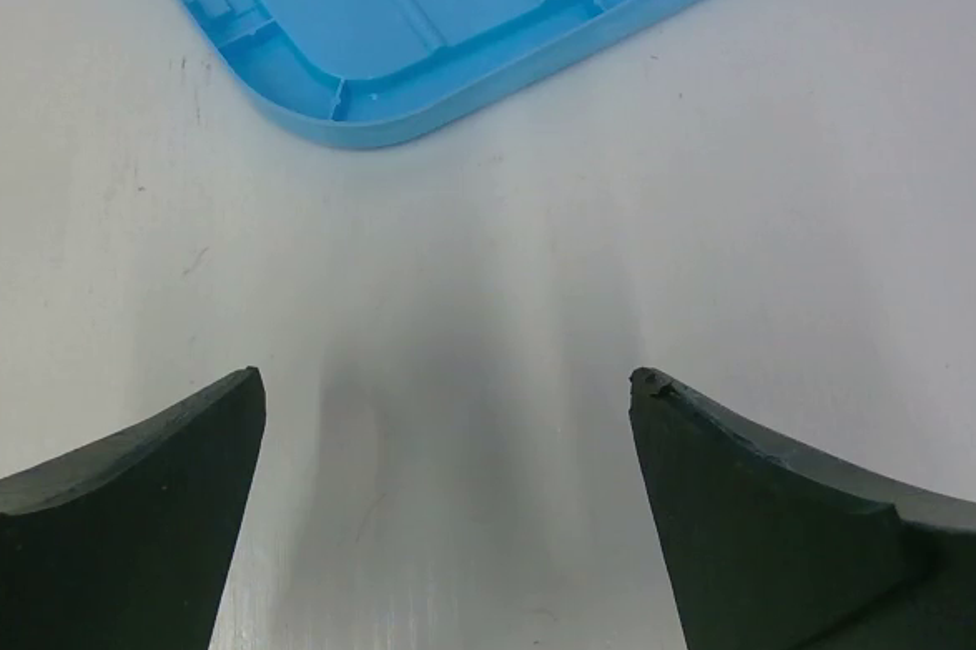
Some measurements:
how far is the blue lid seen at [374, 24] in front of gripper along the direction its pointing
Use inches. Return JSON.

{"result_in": 4.9}

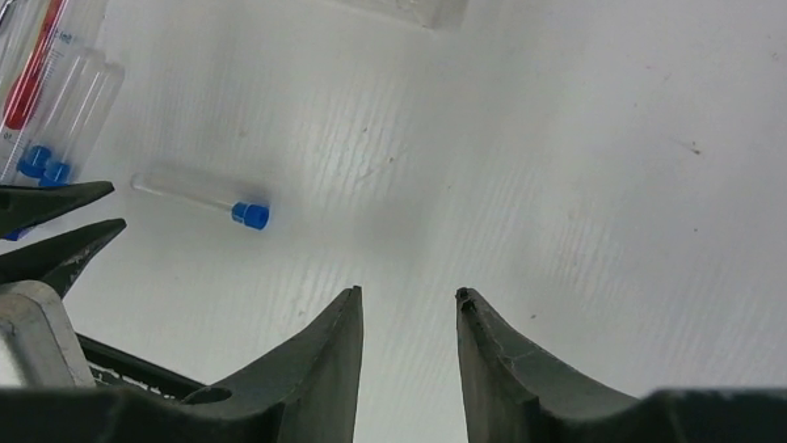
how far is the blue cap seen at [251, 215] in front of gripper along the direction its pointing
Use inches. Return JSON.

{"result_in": 4.0}

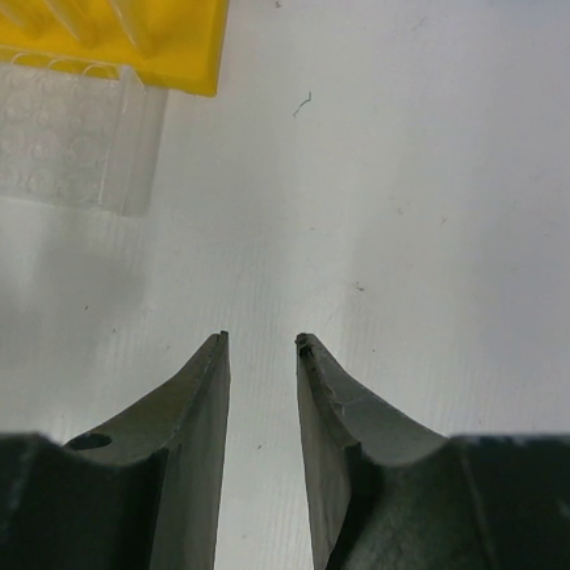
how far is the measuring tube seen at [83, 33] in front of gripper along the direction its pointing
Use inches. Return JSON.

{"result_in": 7.6}

